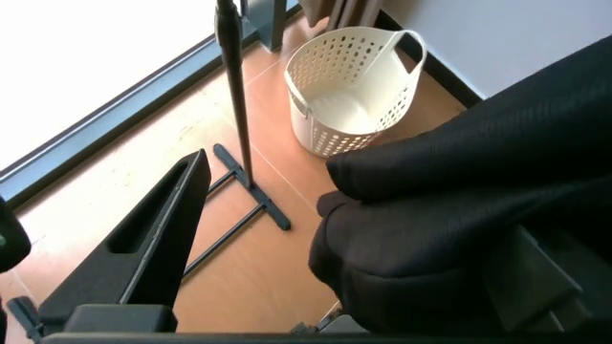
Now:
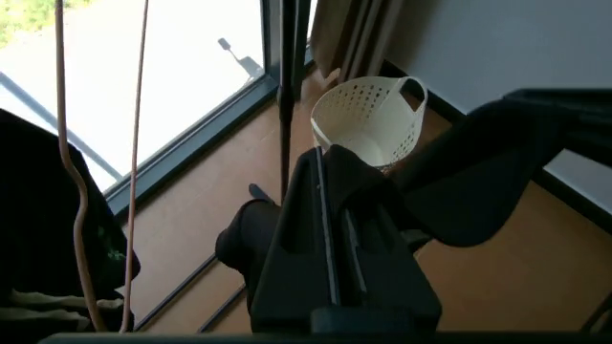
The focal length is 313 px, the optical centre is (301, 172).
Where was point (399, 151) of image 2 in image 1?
[386, 118]
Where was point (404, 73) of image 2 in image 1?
[403, 27]
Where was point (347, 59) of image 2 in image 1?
[337, 6]
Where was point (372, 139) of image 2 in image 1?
[358, 102]
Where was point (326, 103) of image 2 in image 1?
[307, 56]
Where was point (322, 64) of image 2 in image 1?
[308, 10]
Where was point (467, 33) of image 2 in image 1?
out of view
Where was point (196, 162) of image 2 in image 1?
[154, 115]
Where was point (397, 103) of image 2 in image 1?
[390, 62]
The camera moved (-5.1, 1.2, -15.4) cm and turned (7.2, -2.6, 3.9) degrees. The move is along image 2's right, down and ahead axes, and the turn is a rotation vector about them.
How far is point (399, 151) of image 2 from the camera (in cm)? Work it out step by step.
Same point in image 1: (386, 118)
Lens distortion: small
With the camera's turn undone = (386, 118) rotated by (-7.2, 2.6, -3.9) degrees = (398, 151)
Disparity in x = 398 − 399 = -1 px, too small to triangulate
Depth by eye ≈ 119.9 cm
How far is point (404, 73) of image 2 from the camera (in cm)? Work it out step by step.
Same point in image 1: (403, 27)
Lens distortion: small
With the camera's turn undone = (403, 27) rotated by (-7.2, 2.6, -3.9) degrees = (405, 64)
Disparity in y = 64 − 73 = -9 px, too small to triangulate
Depth by eye ≈ 154.2 cm
